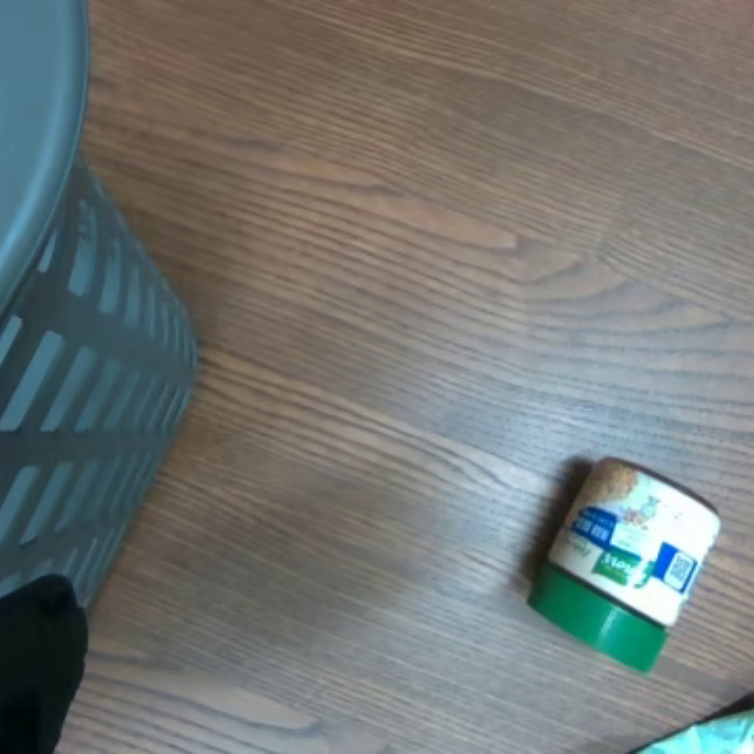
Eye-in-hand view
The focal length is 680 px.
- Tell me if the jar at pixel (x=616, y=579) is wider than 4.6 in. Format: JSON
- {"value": false}
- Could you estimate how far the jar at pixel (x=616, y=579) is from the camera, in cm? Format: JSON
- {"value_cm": 30.6}
